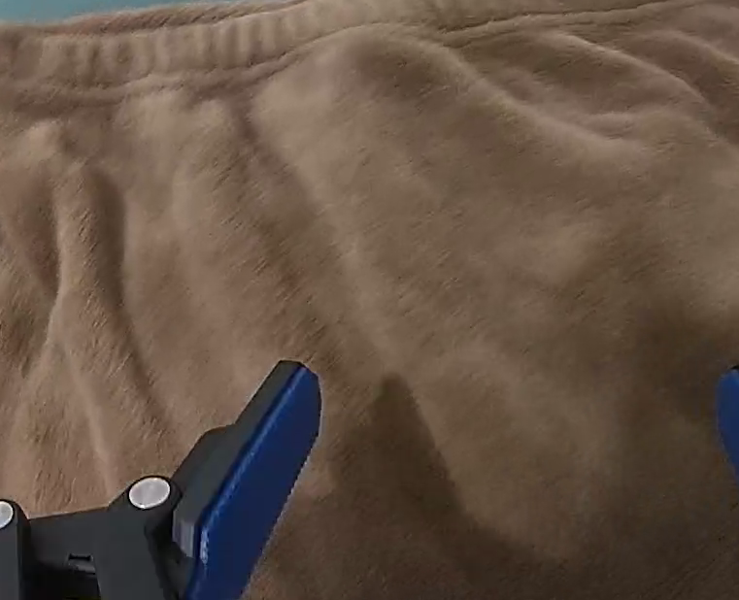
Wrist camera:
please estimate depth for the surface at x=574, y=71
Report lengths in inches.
The surface at x=574, y=71 is at a depth of 7 inches.
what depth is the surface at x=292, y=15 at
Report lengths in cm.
Looking through the camera, the surface at x=292, y=15 is about 19 centimeters away.
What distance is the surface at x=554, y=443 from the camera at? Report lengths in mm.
The distance from the camera to the surface at x=554, y=443 is 140 millimeters.
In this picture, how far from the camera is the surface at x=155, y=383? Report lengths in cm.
The estimated depth of the surface at x=155, y=383 from the camera is 16 centimeters.
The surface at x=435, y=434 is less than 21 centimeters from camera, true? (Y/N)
Y
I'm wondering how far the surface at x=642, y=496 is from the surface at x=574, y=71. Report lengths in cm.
Taking depth into account, the surface at x=574, y=71 and the surface at x=642, y=496 are 14 centimeters apart.
